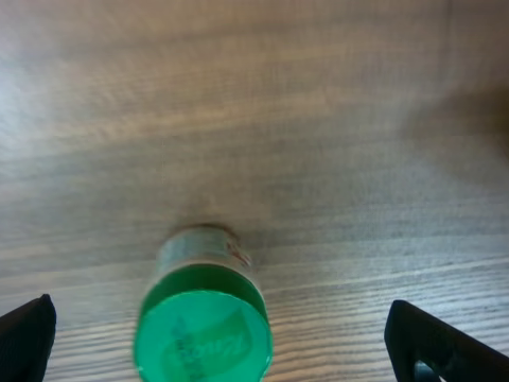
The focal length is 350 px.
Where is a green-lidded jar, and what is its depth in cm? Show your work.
Position in the image: (204, 341)
Edges: (142, 303), (264, 303)
Size in pixels = 264 - 142 = 122 px
Real size ≈ 5.6 cm
Distance = focal length × real size / size in pixels = 350 × 5.6 / 122 = 16.1 cm
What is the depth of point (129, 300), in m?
0.243
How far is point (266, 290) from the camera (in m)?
0.245
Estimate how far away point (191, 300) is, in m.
0.150
